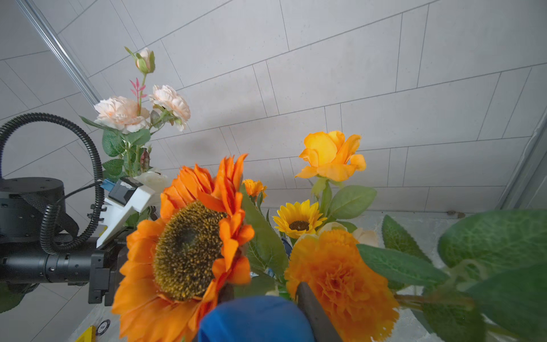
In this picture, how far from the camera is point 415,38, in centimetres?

About 35.9 centimetres

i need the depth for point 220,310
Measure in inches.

About 2.8 inches

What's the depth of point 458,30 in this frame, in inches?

About 13.3 inches

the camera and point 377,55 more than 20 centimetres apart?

Yes

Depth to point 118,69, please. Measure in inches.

About 24.6 inches

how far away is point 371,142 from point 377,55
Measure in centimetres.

About 18.7 centimetres

